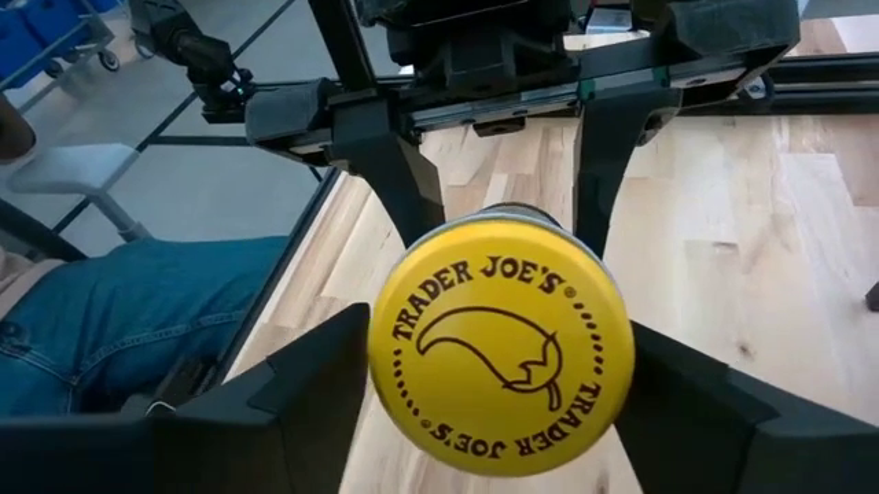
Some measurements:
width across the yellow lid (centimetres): 4.8
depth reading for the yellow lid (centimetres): 7.7
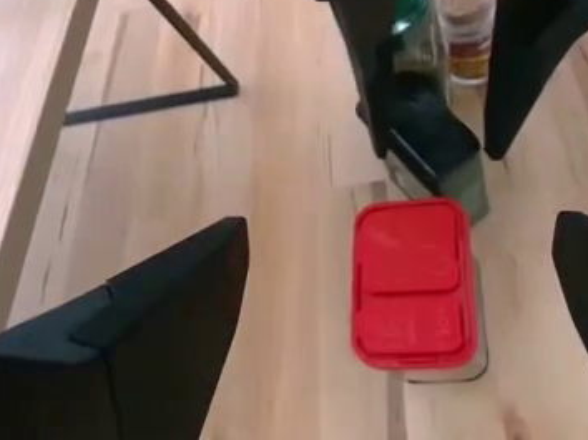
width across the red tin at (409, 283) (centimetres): 4.9
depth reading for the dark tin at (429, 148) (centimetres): 23.2
